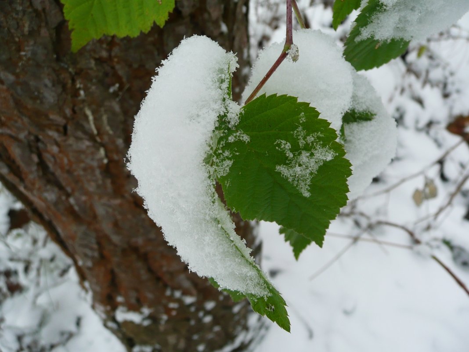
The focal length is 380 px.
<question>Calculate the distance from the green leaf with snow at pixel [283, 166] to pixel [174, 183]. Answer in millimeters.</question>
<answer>49</answer>
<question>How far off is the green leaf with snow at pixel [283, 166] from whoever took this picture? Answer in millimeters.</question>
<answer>170</answer>
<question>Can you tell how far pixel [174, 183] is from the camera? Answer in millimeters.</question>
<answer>166</answer>
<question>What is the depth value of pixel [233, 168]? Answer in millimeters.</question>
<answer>171</answer>
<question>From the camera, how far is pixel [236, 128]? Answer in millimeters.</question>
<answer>172</answer>
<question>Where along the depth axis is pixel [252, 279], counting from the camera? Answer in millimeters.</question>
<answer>164</answer>
